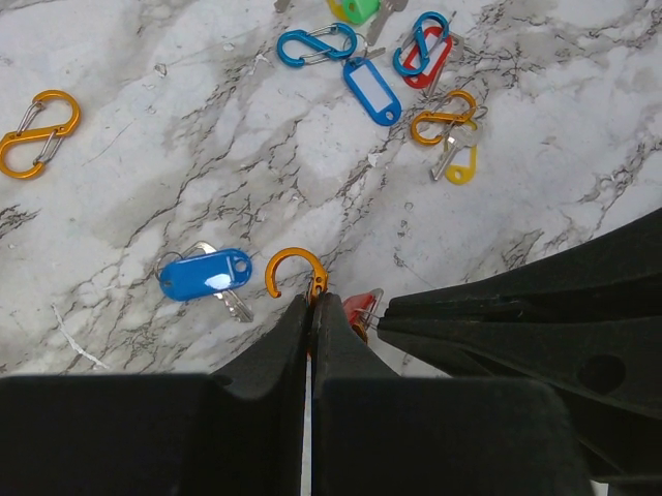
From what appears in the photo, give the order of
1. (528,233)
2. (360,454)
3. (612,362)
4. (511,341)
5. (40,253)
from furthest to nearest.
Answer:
(528,233), (40,253), (511,341), (612,362), (360,454)

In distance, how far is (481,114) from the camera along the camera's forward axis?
277 millimetres

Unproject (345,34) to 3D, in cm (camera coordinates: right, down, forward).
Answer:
(0.7, -14.0, 25.8)

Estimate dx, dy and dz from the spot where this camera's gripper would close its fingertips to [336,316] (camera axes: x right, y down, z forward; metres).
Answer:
(0.008, 0.000, -0.033)

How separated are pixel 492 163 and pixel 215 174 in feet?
0.599

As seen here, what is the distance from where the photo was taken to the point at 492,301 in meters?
0.112

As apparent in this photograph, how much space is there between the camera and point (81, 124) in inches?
8.46

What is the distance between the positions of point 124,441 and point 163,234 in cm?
20.6

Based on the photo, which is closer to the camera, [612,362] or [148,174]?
[612,362]

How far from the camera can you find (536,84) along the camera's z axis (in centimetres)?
29.3

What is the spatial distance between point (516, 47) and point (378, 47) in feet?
0.358

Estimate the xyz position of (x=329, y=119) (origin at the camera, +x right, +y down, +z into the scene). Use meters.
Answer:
(-0.003, -0.083, 0.250)

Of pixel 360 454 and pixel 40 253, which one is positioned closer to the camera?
pixel 360 454

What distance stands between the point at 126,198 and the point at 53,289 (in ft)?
0.192

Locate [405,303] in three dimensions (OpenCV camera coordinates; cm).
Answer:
(2.4, 1.7, 13.9)

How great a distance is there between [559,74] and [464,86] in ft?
0.271

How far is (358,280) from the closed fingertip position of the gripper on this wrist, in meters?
0.097

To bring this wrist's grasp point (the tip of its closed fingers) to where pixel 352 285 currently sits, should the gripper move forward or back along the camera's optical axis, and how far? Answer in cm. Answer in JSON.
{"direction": "forward", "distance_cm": 9.4}

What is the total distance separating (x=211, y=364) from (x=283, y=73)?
0.575ft

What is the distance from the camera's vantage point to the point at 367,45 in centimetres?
26.1

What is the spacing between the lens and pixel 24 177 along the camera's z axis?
20.2 cm

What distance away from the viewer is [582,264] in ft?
0.314

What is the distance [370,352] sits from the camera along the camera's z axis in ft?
0.294

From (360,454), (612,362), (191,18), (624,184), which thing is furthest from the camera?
(624,184)

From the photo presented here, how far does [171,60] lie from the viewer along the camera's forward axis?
0.755 ft

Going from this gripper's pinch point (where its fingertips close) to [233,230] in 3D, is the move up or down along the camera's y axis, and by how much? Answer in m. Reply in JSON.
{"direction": "up", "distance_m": 0.031}
